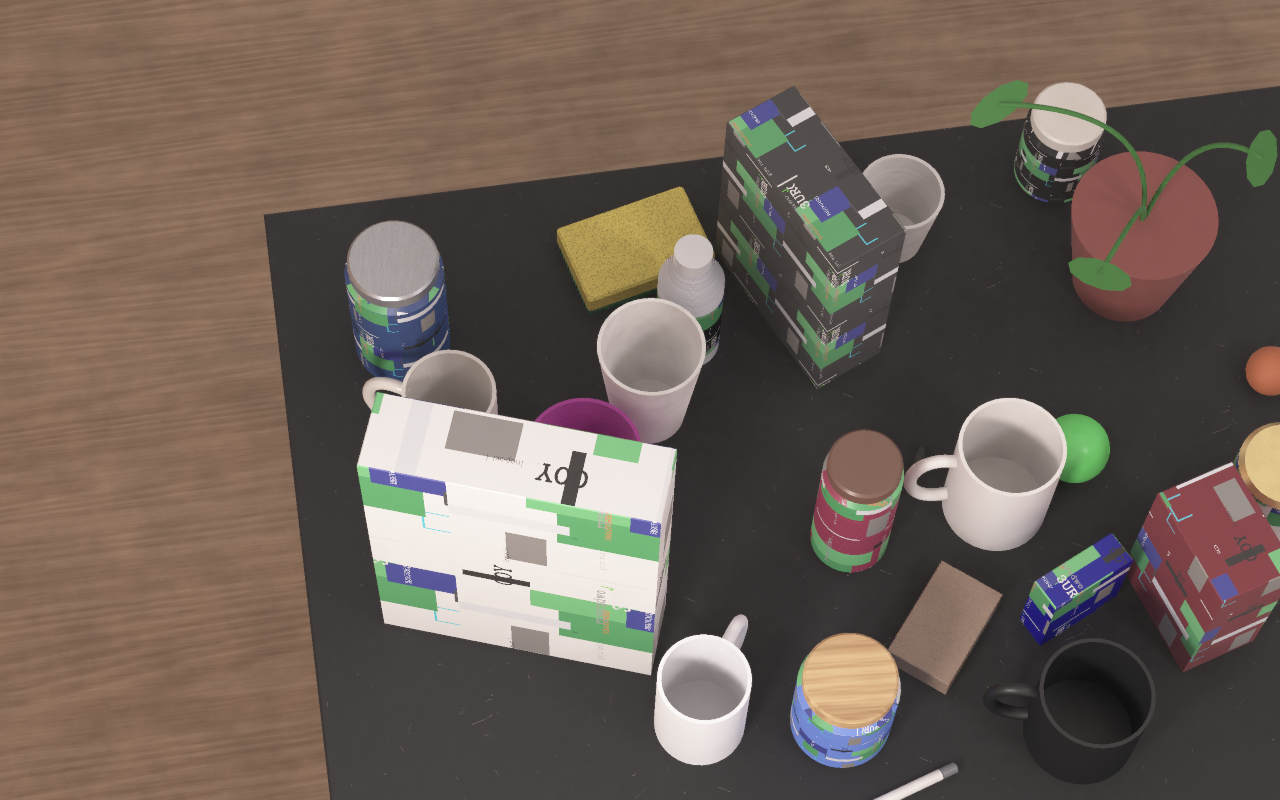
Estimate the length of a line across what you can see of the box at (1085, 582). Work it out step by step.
Real size ≈ 10.0 cm
Edge pixels: (1023, 622), (1129, 555)
Size in the image = √((1129 − 1023)² + (622 − 555)²) = 125 px
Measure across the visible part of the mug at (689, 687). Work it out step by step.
Real size ≈ 7.0 cm
Edge pixels: (656, 685), (749, 692)
Size in the image = √((749 − 656)² + (692 − 685)²) = 93 px
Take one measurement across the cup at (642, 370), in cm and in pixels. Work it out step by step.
Real size ≈ 9.4 cm
Edge pixels: (627, 415), (667, 301)
Size in the image = √((667 − 627)² + (415 − 301)²) = 121 px
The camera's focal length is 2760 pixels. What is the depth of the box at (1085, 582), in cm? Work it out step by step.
Distance = focal length × real size ÷ size in the image = 2760 × 10.0 ÷ 125 = 220.8 cm
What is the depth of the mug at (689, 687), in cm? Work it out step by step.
Distance = focal length × real size ÷ size in the image = 2760 × 7.0 ÷ 93 = 207.7 cm
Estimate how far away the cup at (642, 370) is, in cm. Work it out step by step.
Distance = focal length × real size ÷ size in the image = 2760 × 9.4 ÷ 121 = 214.4 cm
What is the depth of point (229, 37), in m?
3.20
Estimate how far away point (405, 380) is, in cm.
211.3
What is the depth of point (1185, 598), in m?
2.06
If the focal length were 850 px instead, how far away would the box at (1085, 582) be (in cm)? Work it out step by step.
Distance = focal length × real size ÷ size in the image = 850 × 10.0 ÷ 125 = 68.0 cm
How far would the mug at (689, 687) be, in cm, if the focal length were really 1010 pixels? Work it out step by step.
Distance = focal length × real size ÷ size in the image = 1010 × 7.0 ÷ 93 = 76.0 cm
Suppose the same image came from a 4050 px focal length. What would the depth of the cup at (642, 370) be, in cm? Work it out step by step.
Distance = focal length × real size ÷ size in the image = 4050 × 9.4 ÷ 121 = 314.6 cm
